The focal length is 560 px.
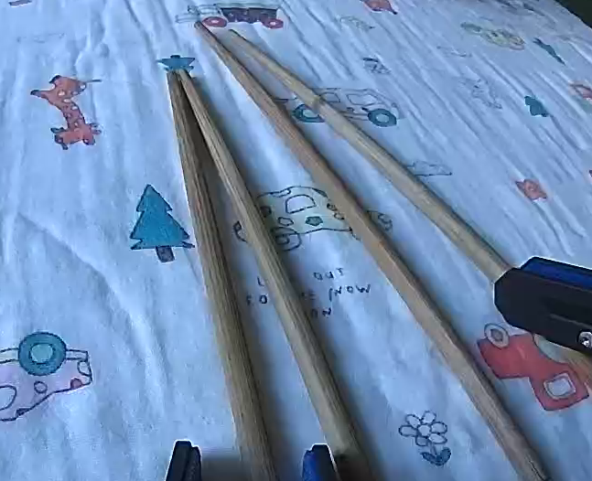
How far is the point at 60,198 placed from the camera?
170 millimetres

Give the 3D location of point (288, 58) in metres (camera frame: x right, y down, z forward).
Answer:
(-0.002, -0.085, 0.255)

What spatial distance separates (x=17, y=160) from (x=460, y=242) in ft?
0.510

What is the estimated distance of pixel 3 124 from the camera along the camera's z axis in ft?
0.630

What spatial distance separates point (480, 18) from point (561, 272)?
0.268 meters

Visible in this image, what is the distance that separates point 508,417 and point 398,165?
10.1 centimetres

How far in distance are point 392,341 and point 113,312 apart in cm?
7.8

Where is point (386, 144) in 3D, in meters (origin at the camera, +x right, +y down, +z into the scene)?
(0.036, -0.038, 0.222)

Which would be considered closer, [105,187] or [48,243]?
[48,243]

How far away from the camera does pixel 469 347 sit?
0.523ft

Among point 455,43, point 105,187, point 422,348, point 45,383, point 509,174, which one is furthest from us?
point 455,43

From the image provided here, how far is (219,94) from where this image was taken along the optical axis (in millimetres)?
224

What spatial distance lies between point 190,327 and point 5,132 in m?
0.112

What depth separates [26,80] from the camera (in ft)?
0.703

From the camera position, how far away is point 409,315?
0.534 feet

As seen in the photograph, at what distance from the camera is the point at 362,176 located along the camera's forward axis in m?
0.203

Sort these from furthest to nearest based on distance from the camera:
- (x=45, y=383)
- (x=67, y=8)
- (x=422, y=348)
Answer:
(x=67, y=8)
(x=422, y=348)
(x=45, y=383)

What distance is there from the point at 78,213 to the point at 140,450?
0.263ft

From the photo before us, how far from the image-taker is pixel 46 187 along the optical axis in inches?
6.79

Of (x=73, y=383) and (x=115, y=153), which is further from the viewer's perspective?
(x=115, y=153)

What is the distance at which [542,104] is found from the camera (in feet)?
0.939

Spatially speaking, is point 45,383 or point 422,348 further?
point 422,348

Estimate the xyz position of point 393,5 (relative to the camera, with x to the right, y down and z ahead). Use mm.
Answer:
(63, -151, 334)
